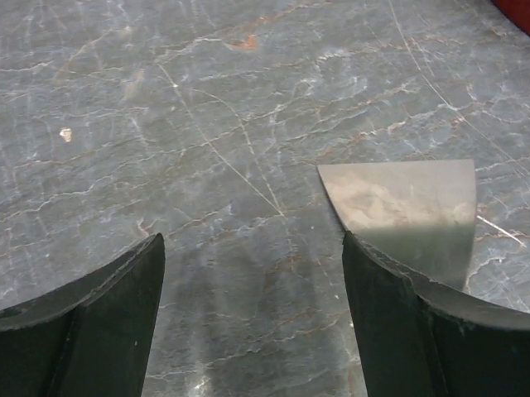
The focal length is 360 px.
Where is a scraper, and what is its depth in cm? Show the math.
Position in the image: (409, 203)
Opposite edges: (346, 229), (474, 224)
Span in pixels = sqrt((474 - 346)^2 + (229 - 224)^2) = 128 px
Real span: about 7.0 cm
Distance from the camera = focal length * real span / span in pixels = 360 * 7.0 / 128 = 19.7 cm
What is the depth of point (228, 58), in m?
0.231
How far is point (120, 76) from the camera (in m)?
0.226
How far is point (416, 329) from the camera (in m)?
0.077
